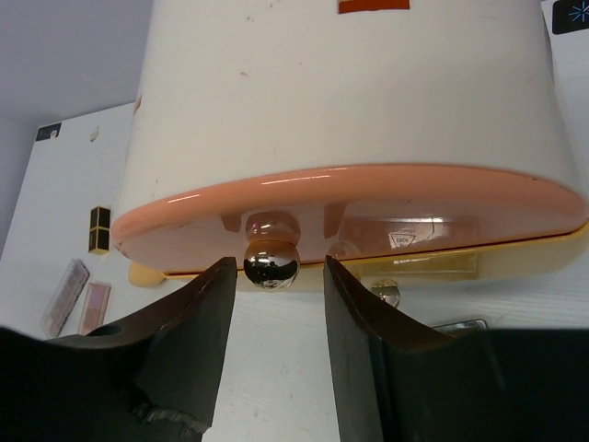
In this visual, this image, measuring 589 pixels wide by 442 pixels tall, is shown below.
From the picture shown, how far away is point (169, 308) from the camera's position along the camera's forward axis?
0.091 m

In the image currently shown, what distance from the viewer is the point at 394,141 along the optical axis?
0.323ft

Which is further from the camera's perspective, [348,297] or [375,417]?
[348,297]

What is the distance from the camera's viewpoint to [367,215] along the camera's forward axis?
0.111 metres

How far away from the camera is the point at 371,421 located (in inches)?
2.79

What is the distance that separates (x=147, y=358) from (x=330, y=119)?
0.077m

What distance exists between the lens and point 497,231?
0.123 m

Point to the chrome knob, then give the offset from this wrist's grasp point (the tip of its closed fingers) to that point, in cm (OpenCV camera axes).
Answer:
(271, 265), offset (-0.3, -0.2, -1.3)

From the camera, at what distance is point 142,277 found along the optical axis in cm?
46.5

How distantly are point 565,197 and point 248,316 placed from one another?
34.1 centimetres

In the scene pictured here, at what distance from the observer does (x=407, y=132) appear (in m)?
0.099

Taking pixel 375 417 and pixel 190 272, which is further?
pixel 190 272

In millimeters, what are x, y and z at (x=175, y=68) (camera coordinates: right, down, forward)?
(-46, -61, 138)

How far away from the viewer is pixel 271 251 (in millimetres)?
136

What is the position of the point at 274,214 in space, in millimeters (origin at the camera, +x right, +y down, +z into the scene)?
(-6, -4, 113)

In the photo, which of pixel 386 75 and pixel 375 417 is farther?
pixel 386 75

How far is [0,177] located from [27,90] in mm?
258
